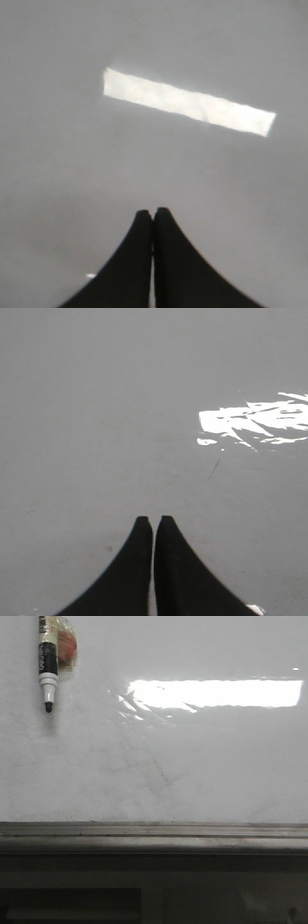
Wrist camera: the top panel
Is the target, the board at pixel <43, 160>, left or right of where the fingers are?
Should be left.
would 10 cm of forward travel leave the gripper short of the board at pixel <43, 160>
(yes/no)
no
